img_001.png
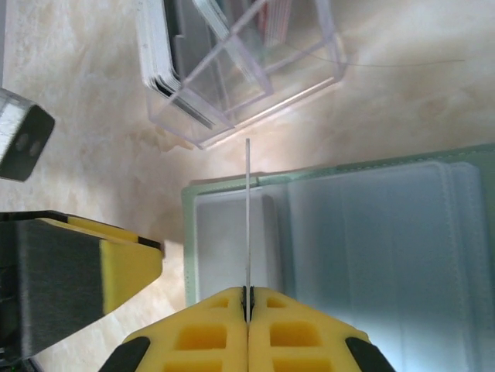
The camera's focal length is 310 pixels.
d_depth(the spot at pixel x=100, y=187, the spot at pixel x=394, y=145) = 15.9 centimeters.
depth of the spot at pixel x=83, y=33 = 30.9 centimeters.
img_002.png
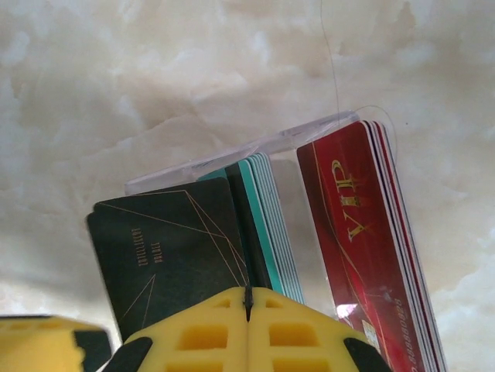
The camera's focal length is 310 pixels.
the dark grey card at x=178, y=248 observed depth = 12.2 centimeters.
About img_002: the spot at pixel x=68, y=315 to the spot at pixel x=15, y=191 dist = 8.9 centimeters.
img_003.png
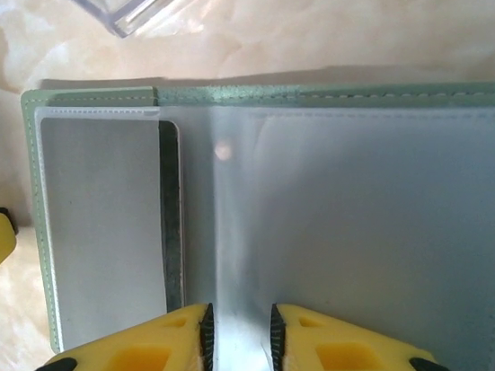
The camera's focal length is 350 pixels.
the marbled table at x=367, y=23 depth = 7.5 centimeters.
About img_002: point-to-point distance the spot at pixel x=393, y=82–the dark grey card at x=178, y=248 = 13.5 centimeters.
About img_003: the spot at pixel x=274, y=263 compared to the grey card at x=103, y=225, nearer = The spot at pixel x=274, y=263.
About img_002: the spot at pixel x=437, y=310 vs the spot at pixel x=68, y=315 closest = The spot at pixel x=437, y=310.
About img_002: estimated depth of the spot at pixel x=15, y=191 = 19.9 centimeters.
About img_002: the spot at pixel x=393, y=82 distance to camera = 15.7 centimeters.
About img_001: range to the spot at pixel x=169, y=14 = 12.4 centimeters.
